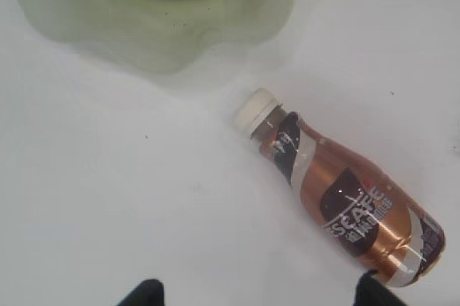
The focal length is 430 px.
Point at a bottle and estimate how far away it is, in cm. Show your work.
Position in the image: (348, 205)
Endpoints: (246, 102), (428, 270)
Span in pixels = sqrt((428 - 246)**2 + (270 - 102)**2) = 248 px
Real span ~ 16.0 cm
Distance = focal length * real span / span in pixels = 430 * 16.0 / 248 = 27.7 cm
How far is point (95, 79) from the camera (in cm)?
31.8
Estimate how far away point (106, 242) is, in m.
0.326
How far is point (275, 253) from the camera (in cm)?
33.1
